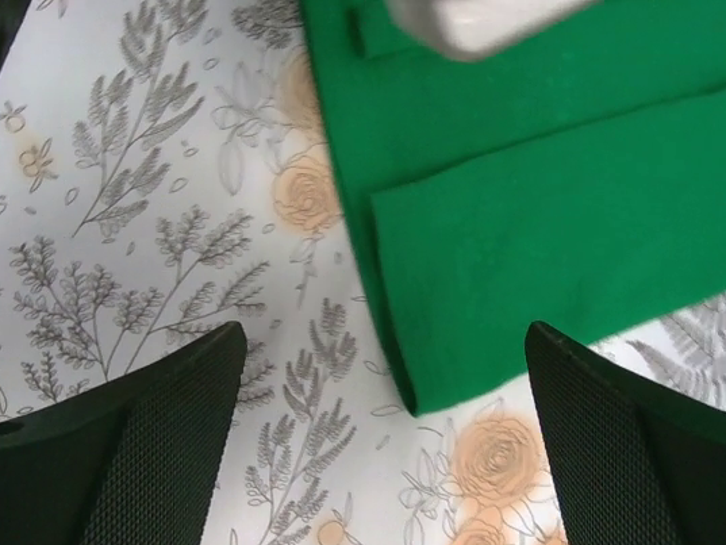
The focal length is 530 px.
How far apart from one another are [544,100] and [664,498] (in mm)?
187

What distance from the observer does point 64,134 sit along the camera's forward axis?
7.61 inches

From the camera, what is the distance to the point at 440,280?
0.217 metres

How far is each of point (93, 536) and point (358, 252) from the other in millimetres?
149

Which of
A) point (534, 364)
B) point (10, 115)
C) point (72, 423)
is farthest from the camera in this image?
point (10, 115)

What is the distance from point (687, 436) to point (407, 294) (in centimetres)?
14.6

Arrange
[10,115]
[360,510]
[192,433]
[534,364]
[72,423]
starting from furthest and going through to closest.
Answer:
[360,510], [10,115], [534,364], [192,433], [72,423]

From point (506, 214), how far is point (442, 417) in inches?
3.56

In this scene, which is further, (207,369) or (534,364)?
(534,364)

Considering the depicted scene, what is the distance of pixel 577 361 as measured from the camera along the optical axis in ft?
0.359

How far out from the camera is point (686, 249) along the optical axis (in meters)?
0.239

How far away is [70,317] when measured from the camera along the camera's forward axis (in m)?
0.197

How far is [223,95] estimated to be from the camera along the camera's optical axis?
0.203 m

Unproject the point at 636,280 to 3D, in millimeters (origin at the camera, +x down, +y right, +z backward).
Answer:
(4, 125, -236)

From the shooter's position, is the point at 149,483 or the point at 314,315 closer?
the point at 149,483

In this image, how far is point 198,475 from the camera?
0.118 metres

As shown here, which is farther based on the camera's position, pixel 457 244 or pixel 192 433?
pixel 457 244

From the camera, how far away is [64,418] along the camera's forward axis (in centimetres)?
8.4

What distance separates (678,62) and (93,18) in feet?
0.806

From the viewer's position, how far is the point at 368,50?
0.200 meters

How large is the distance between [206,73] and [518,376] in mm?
178

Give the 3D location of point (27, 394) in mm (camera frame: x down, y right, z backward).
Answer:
(44, -121, -196)

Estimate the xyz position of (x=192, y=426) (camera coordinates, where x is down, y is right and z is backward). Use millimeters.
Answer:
(33, -36, -114)
